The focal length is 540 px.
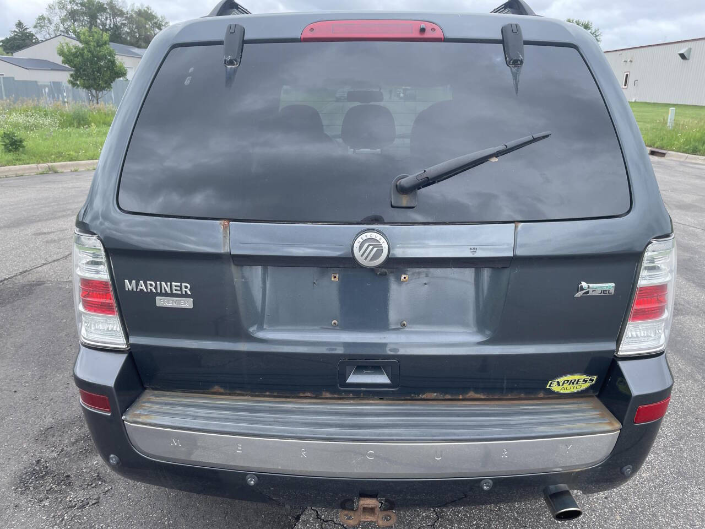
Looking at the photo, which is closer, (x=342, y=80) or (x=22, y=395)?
(x=342, y=80)

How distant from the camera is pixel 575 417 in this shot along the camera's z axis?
6.10 feet

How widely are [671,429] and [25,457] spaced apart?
3669 mm

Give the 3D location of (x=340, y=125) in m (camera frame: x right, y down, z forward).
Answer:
(-0.05, -0.51, 2.00)

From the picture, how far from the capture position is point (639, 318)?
6.16 ft

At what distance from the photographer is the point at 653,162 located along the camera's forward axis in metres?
15.7

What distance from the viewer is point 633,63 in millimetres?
57469

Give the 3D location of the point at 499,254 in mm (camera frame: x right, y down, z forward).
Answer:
(479, -33, 1766)

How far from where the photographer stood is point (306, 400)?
6.36ft

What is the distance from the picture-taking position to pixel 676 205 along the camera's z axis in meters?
9.56

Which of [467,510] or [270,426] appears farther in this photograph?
[467,510]

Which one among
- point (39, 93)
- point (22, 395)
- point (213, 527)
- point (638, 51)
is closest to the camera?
point (213, 527)

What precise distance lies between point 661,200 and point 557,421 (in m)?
0.87

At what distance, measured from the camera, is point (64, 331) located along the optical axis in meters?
4.50

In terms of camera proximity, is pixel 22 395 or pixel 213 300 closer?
pixel 213 300

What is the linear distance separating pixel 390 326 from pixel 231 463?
701 millimetres

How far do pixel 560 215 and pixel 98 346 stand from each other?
5.51ft

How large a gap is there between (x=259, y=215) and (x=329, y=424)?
2.41 feet

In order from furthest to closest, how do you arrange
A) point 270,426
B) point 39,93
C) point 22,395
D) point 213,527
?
point 39,93 > point 22,395 > point 213,527 > point 270,426

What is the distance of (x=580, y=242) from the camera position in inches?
70.2

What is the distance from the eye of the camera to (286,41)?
6.50ft

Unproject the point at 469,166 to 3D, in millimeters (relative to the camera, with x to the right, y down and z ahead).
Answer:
(387, -324, 1798)

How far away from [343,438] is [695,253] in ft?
21.9
